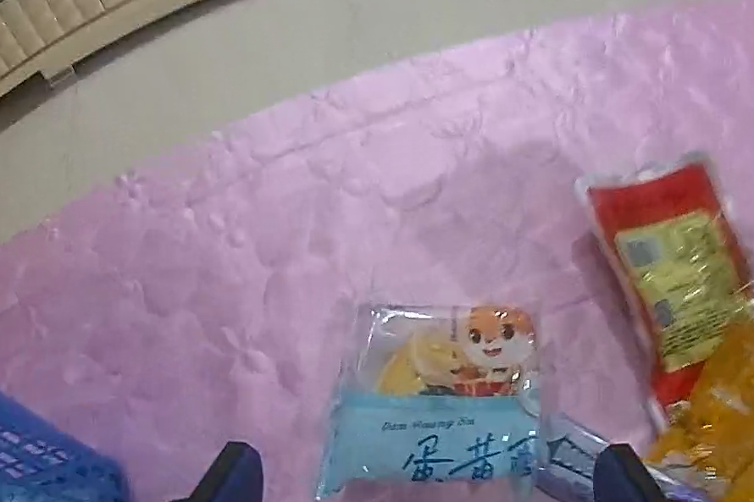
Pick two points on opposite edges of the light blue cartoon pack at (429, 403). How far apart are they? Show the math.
Real size ~ 8.0 cm
Opposite edges: (332, 400), (540, 408)
Size in the image = sqrt((540 - 332)**2 + (408 - 400)**2) = 208 px
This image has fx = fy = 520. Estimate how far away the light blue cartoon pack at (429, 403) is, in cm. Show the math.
Distance from the camera = focal length * real size / size in the image = 520 * 8.0 / 208 = 20.0 cm
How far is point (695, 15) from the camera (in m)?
0.33
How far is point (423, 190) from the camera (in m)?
0.27
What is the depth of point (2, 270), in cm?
28.2
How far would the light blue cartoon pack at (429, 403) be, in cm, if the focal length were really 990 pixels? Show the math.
Distance from the camera = focal length * real size / size in the image = 990 * 8.0 / 208 = 38.1 cm
